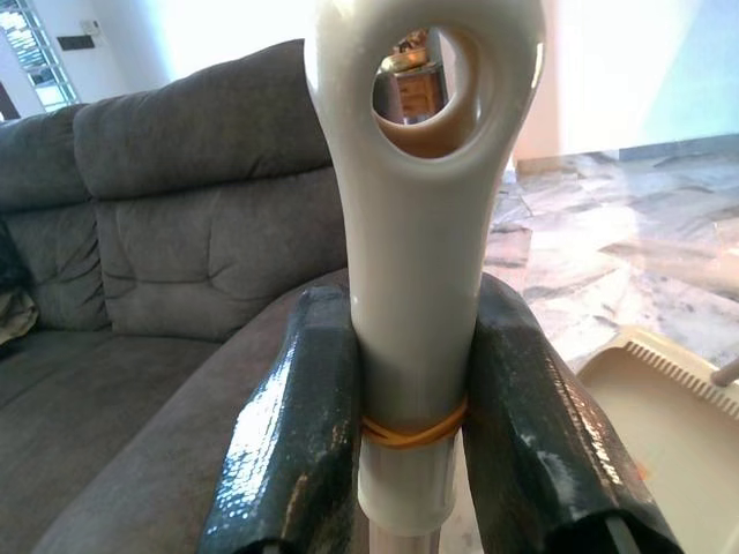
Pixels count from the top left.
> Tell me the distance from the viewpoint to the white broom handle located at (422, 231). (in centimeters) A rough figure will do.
6 cm.
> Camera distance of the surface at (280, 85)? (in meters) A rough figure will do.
0.81 m.
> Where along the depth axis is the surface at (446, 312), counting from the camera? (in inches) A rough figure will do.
3 in.
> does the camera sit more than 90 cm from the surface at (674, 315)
Yes.
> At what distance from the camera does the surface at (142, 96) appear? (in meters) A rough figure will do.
0.91 m.
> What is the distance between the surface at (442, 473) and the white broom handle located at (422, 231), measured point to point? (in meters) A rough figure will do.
0.05 m.
